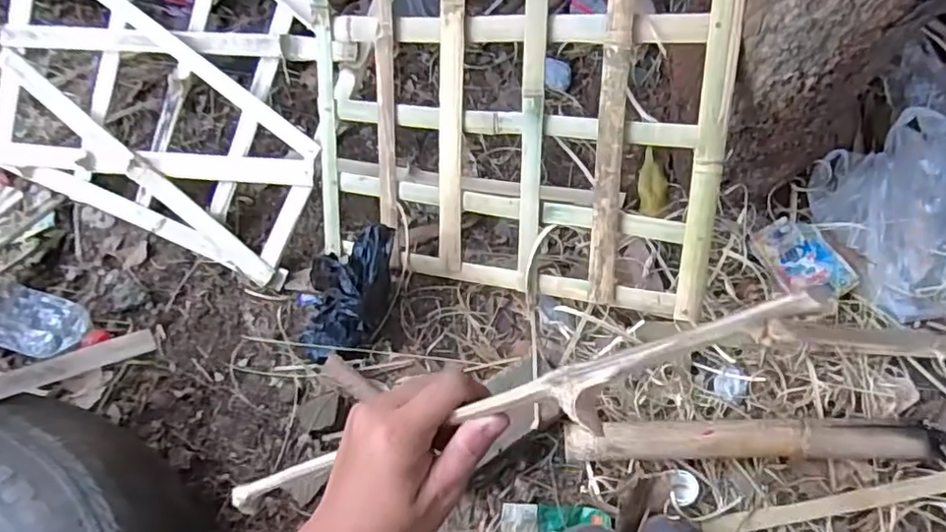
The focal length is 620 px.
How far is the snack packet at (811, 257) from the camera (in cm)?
82.2
